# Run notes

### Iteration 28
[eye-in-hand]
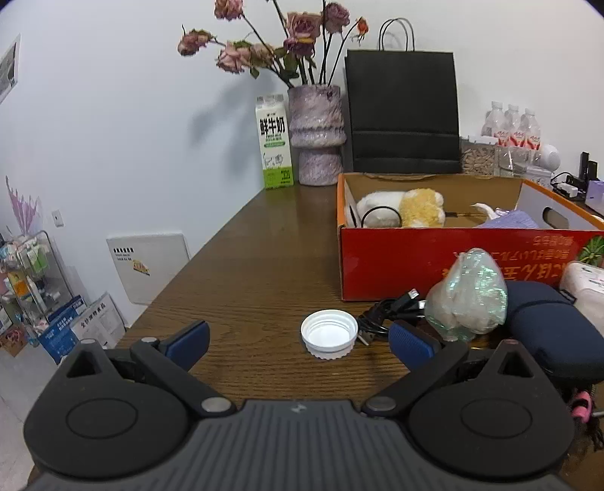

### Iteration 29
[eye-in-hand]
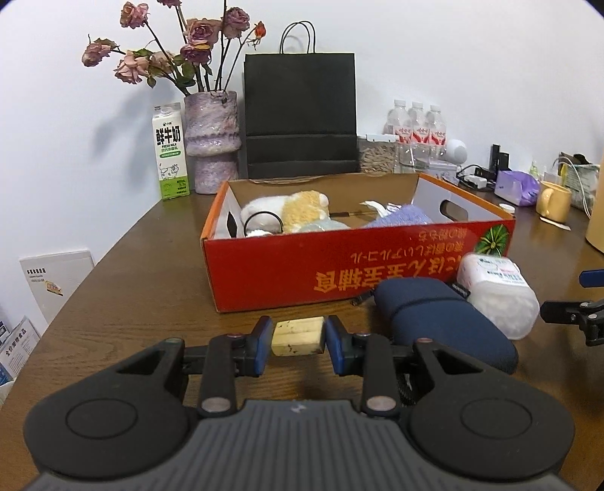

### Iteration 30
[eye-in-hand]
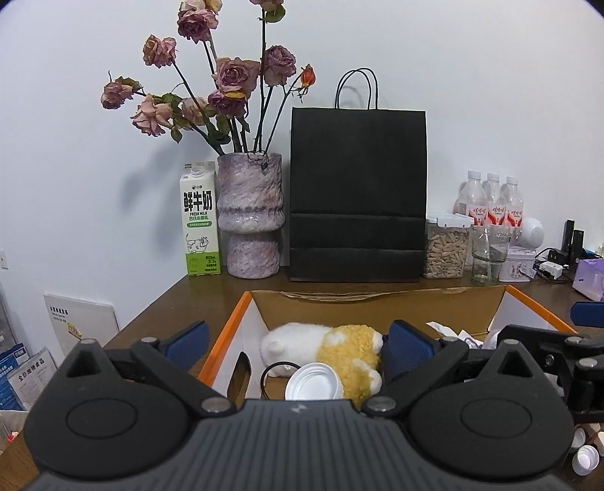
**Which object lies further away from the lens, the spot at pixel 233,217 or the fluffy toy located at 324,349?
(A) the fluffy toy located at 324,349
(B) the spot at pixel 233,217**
B

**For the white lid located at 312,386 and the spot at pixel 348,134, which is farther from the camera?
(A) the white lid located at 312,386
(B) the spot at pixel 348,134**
B

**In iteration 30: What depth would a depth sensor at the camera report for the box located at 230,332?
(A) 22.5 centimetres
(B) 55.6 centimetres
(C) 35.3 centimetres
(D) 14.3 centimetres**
A

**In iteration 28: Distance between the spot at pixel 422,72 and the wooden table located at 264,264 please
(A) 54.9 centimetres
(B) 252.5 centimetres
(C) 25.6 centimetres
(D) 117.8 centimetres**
A

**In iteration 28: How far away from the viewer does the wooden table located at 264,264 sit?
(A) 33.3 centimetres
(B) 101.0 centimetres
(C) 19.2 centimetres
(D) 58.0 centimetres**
A

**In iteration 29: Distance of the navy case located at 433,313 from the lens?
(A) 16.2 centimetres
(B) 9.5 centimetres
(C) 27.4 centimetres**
A

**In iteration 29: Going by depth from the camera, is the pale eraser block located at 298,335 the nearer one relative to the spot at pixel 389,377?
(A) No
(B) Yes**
A

